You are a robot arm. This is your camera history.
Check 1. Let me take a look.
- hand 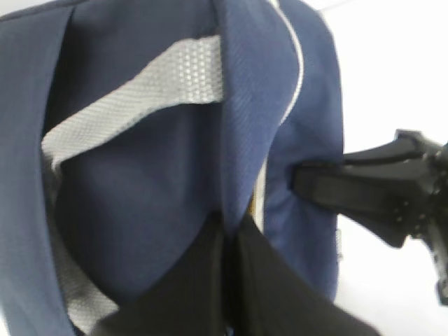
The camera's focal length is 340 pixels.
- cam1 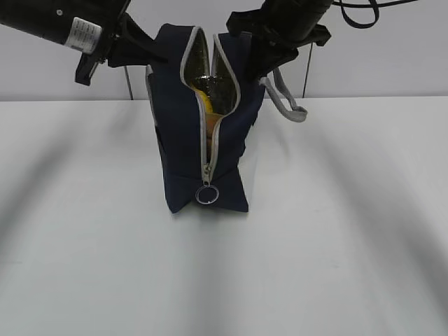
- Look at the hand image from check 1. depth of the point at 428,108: 66 centimetres
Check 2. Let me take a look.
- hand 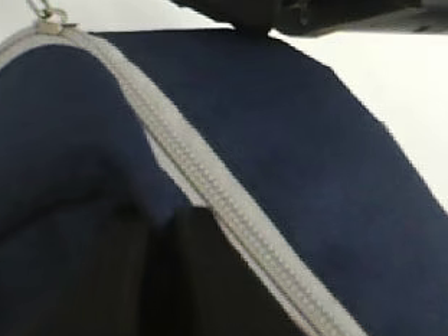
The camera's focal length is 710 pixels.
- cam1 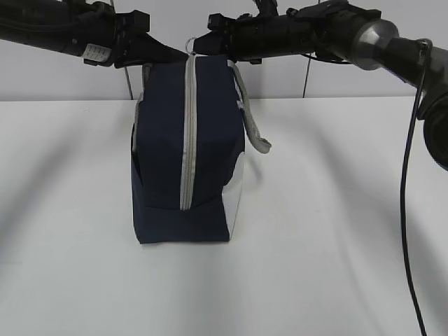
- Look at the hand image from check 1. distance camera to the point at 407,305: 78 centimetres
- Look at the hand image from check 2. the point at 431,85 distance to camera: 67 centimetres
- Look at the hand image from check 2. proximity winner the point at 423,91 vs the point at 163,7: The point at 163,7
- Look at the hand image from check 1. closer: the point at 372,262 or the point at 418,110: The point at 418,110
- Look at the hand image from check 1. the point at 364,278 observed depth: 80 centimetres
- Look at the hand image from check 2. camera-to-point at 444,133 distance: 64 centimetres
